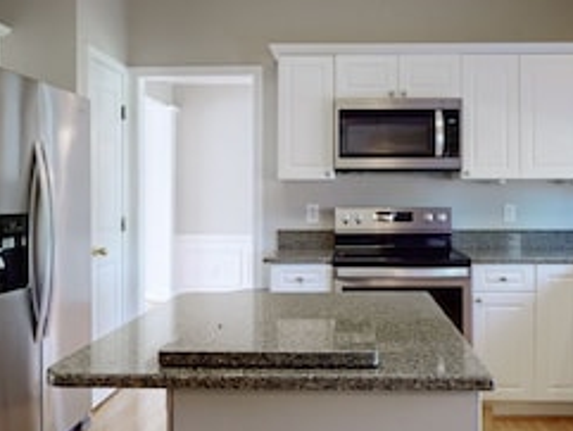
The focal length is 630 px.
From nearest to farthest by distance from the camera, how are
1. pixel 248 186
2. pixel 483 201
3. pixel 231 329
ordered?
pixel 231 329
pixel 483 201
pixel 248 186

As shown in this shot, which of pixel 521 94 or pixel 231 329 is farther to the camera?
pixel 521 94

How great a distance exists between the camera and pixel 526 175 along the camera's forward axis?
3620mm

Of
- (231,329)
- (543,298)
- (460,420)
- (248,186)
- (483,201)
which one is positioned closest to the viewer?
(460,420)

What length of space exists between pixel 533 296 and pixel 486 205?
0.79 m

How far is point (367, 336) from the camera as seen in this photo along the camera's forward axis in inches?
59.4

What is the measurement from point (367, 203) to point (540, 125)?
3.83ft

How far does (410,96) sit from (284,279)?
130 centimetres

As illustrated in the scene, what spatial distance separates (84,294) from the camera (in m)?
3.21

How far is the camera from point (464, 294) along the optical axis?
11.0ft

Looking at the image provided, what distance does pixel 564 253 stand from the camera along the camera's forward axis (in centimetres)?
379

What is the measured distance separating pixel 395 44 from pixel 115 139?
1.84 meters

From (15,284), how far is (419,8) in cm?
287

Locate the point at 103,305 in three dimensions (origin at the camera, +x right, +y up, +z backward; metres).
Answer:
(-1.02, -0.51, -3.70)

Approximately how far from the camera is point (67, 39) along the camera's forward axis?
11.1 feet

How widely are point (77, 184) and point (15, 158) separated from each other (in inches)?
18.5

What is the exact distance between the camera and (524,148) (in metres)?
3.61

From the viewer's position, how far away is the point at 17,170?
8.75ft

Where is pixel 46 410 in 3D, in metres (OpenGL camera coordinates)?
(-1.06, -0.87, -2.94)

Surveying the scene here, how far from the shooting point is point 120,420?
3588 mm

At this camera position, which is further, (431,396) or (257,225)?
(257,225)

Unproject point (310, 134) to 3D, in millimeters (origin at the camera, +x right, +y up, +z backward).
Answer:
(163, 492, -3751)
